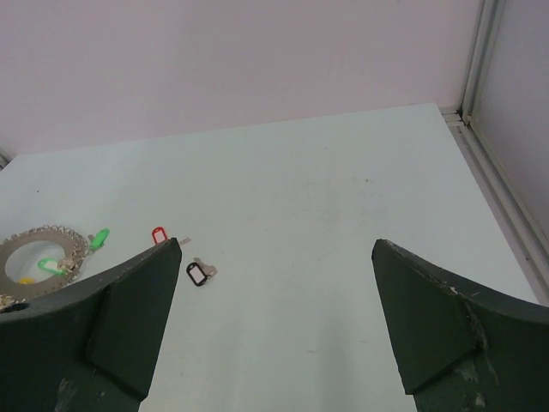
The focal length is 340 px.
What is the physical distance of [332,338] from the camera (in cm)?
40.8

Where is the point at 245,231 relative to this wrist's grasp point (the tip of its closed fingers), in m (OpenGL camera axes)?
(-0.053, -0.021, -0.411)

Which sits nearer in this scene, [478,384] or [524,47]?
[478,384]

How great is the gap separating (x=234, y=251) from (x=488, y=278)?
355 millimetres

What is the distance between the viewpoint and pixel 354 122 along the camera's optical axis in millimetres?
713

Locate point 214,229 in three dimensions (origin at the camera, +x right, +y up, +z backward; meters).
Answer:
(-0.109, -0.036, -0.578)

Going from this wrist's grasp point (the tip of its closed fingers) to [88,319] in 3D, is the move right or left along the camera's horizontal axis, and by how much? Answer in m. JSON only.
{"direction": "left", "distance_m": 0.044}

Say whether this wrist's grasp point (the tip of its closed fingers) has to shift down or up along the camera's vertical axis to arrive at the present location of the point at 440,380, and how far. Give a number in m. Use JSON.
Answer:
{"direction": "down", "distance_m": 0.029}

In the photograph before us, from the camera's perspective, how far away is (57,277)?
0.561 m

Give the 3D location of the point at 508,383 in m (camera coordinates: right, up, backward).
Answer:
(0.045, -0.034, -0.065)

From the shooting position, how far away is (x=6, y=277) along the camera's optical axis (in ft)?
1.869

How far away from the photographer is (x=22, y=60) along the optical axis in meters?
0.719

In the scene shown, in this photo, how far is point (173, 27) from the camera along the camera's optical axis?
64.4 centimetres

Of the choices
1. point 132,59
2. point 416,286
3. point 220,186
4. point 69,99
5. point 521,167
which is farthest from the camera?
point 69,99

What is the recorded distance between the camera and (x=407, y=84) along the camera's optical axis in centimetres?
68.6

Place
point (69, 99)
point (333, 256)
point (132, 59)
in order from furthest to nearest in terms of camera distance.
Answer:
point (69, 99) → point (132, 59) → point (333, 256)

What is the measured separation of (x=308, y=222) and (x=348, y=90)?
0.332 meters

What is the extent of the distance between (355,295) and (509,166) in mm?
366

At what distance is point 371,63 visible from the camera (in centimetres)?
66.3

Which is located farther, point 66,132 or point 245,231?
point 66,132

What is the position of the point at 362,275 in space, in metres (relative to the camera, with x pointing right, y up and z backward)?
(0.115, -0.092, -0.459)

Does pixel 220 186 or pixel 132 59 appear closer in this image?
pixel 220 186

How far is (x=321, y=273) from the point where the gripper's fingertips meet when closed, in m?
0.339

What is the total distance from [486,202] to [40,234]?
2.602 ft

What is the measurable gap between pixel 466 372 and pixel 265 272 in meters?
0.427

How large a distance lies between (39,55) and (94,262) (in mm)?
477

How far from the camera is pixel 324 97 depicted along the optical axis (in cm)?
72.2
